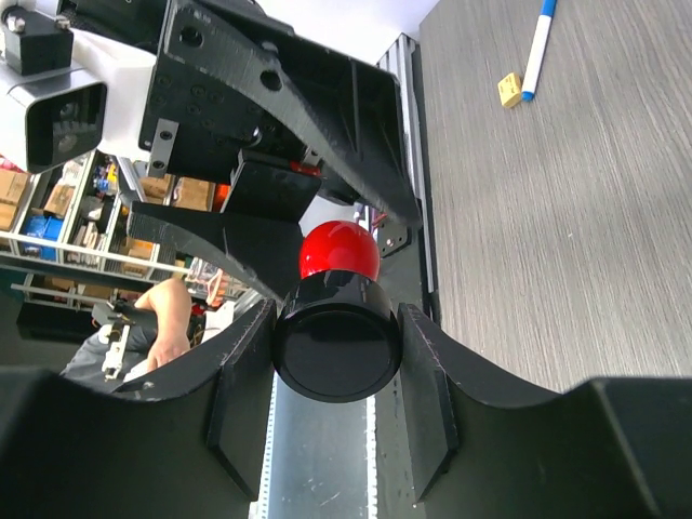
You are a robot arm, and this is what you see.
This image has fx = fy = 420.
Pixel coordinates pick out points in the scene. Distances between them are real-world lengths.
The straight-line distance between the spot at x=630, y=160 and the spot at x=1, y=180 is 161.4 inches.
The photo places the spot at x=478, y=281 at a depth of 18.3 inches.
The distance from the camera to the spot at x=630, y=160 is 13.7 inches.
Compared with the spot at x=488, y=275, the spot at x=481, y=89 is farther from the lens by 3.0 inches.
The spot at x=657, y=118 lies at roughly 13.2 inches from the camera.
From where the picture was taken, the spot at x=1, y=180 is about 126.4 inches away.
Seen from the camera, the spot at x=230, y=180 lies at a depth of 9.6 inches.
